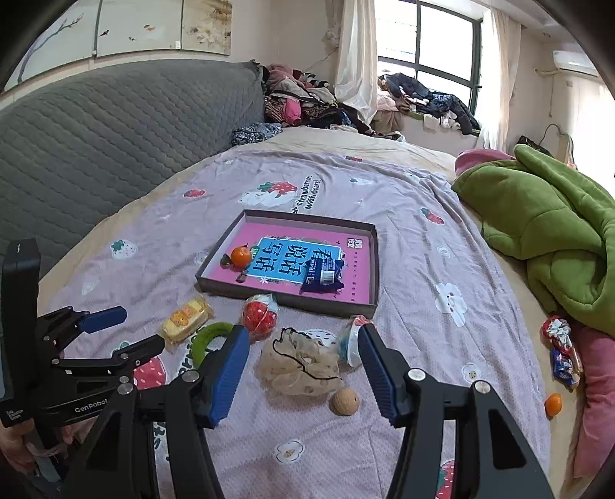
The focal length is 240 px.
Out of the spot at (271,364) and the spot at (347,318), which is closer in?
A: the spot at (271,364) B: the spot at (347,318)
A
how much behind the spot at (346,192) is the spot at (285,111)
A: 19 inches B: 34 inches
B
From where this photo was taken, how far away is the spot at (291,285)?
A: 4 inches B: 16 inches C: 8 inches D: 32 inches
B
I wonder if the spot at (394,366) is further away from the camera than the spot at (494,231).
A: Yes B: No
B
